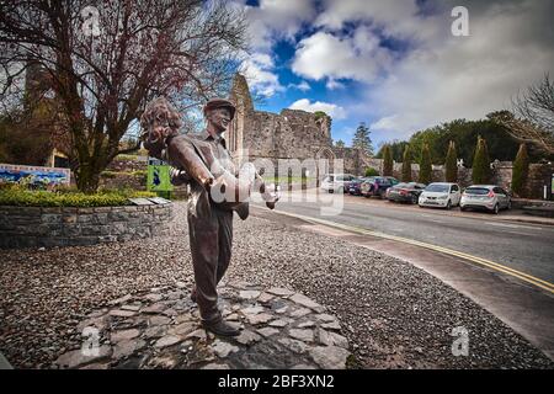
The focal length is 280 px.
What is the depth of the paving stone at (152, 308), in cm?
321.9
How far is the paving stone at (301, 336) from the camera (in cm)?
273.1
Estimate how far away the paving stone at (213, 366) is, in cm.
220.7
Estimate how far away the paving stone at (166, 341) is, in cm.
254.3
